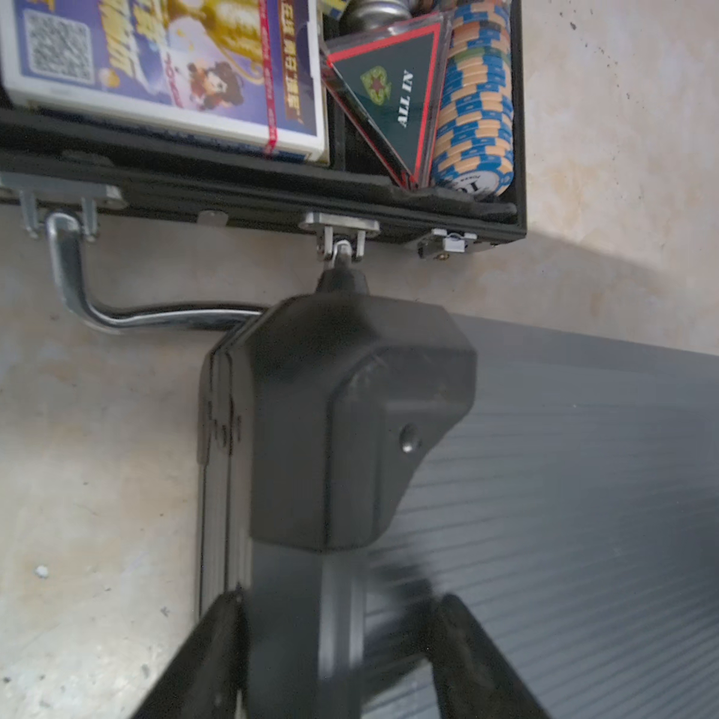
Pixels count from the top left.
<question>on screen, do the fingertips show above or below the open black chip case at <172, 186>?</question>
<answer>below</answer>
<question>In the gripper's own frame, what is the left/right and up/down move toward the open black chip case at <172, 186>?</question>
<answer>4.5 cm to the left, then 7.9 cm up</answer>
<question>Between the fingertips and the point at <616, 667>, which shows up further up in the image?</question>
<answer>the fingertips</answer>
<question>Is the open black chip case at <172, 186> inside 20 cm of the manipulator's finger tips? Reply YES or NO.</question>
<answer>YES</answer>
